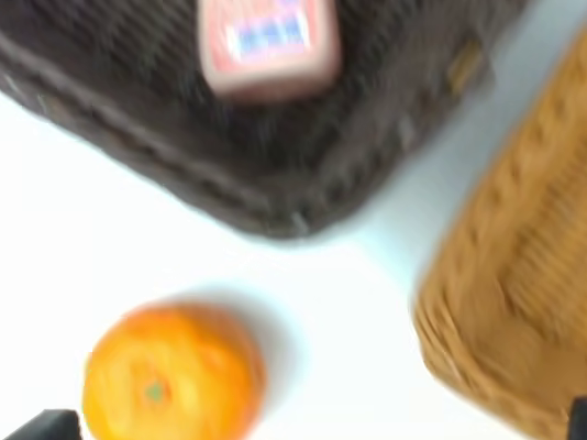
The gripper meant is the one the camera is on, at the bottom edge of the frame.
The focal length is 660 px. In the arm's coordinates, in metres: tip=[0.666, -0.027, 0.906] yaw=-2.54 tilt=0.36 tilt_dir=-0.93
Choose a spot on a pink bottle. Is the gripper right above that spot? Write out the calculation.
Pink bottle: pixel (268, 45)
Where the gripper would land: (316, 324)
Offset right in the picture ≈ -0.016 m
Offset up in the picture ≈ 0.107 m
Picture right, in the arm's axes = (cos(yaw), sin(yaw)) = (cos(-2.54), sin(-2.54)) = (-0.824, -0.566)
Picture up, in the arm's axes = (-sin(yaw), cos(yaw)) = (0.566, -0.824)
Move = offset right × picture right + offset up × picture up = -0.016 × (-0.824, -0.566) + 0.107 × (0.566, -0.824) = (0.074, -0.079) m
Goal = tip + move = (0.666, -0.027) + (0.074, -0.079) = (0.740, -0.106) m
Length of the move = √(0.074² + (-0.079)²) = 0.108 m
Lined up (within 0.02 m)? 0.108 ≥ 0.02, so no
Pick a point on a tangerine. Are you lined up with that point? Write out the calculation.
Tangerine: pixel (173, 385)
Where the gripper would land: (316, 324)
Offset right in the picture ≈ -0.054 m
Offset up in the picture ≈ -0.016 m
Picture right, in the arm's axes = (cos(yaw), sin(yaw)) = (cos(-2.54), sin(-2.54)) = (-0.824, -0.566)
Picture up, in the arm's axes = (-sin(yaw), cos(yaw)) = (0.566, -0.824)
Move = offset right × picture right + offset up × picture up = -0.054 × (-0.824, -0.566) + (-0.016) × (0.566, -0.824) = (0.035, 0.044) m
Goal = tip + move = (0.666, -0.027) + (0.035, 0.044) = (0.701, 0.017) m
Length of the move = √(0.035² + 0.044²) = 0.056 m
Lined up (within 0.02 m)? 0.056 ≥ 0.02, so no
